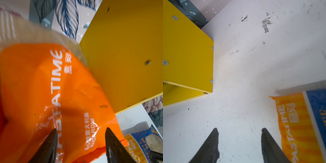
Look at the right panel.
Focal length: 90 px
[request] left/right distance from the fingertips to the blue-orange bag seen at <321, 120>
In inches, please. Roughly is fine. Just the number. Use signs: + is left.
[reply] -4
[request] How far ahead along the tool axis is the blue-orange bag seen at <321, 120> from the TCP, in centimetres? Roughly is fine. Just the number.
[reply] 2
